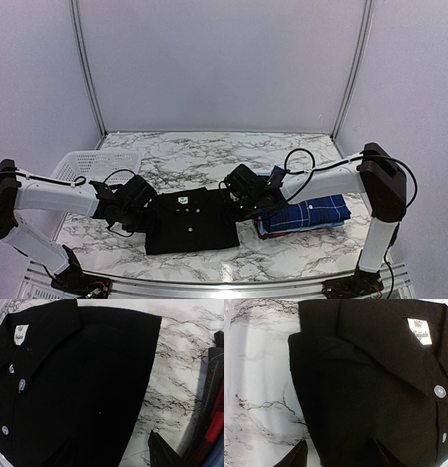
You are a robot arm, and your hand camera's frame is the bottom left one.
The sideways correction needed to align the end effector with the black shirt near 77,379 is 29 millimetres left.
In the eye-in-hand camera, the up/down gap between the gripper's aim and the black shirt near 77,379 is 44 millimetres up.
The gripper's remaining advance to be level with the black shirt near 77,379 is 32 millimetres.
